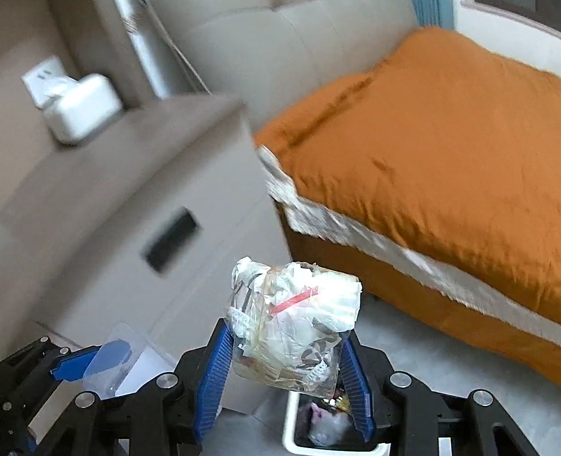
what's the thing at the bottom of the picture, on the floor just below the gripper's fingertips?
it's a small white-rimmed bin with some trash in it.

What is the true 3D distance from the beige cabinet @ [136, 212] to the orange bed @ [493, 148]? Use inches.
Approx. 30.3 inches

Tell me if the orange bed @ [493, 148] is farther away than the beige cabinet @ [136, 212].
Yes

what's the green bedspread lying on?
it's orange, not green, and it's on a bed

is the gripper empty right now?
no, it's holding a crumpled plastic wrapper.

